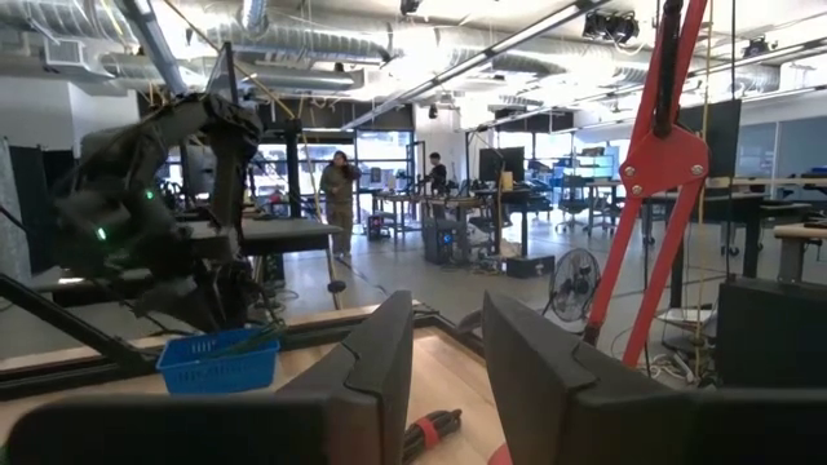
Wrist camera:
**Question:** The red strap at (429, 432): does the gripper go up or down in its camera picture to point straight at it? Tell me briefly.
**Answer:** Down in the wrist-cam view.

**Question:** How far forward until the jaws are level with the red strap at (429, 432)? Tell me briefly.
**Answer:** 24.4 cm from the fingertips.

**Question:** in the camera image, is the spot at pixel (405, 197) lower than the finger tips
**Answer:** No.

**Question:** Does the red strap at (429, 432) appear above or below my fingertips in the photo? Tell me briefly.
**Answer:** The red strap at (429, 432) appears below the fingertips in the photo.

